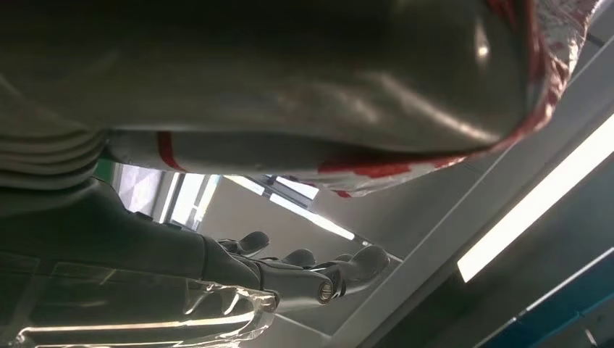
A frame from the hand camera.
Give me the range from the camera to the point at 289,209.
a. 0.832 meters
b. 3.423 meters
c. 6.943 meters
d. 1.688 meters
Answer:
b.
